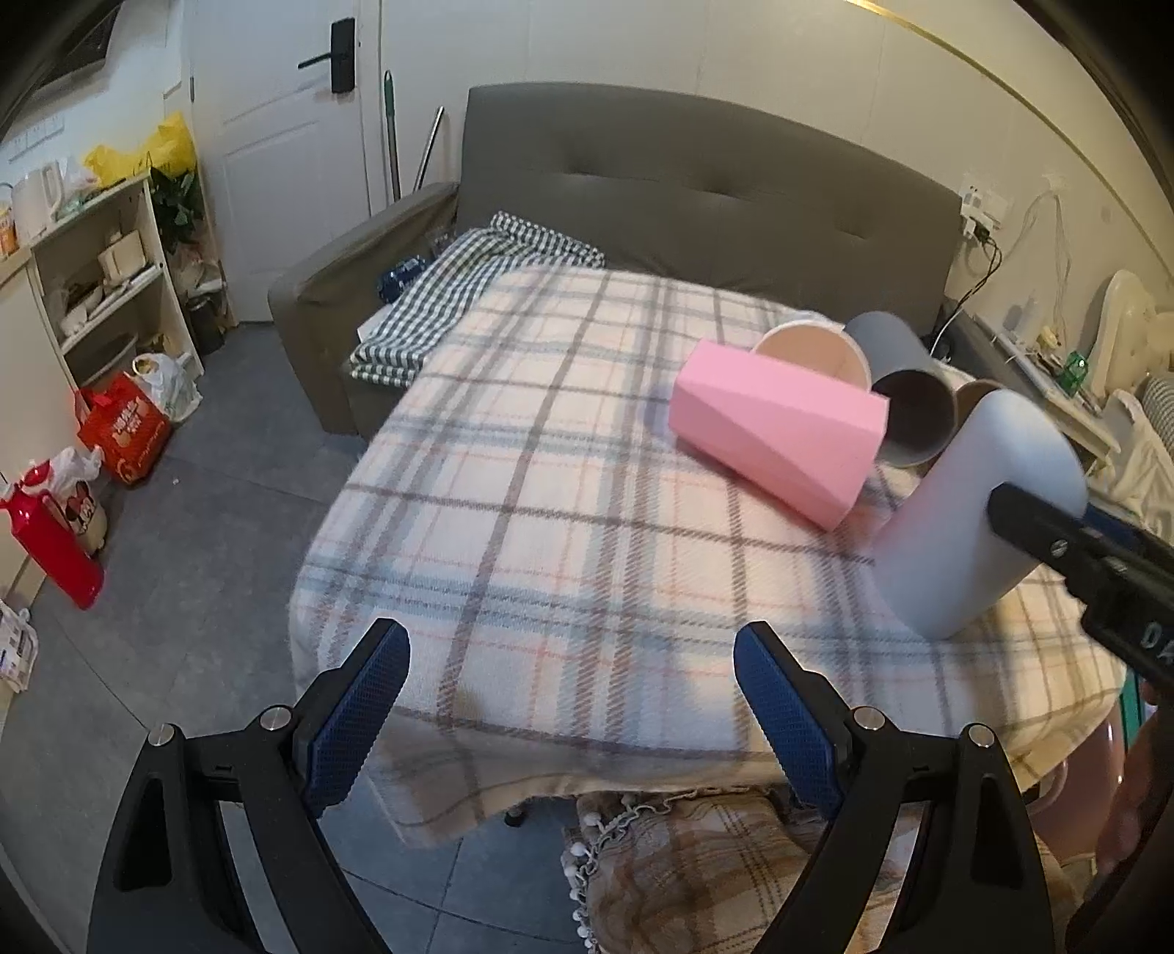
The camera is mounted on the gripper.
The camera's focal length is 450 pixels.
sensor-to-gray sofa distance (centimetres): 73.4
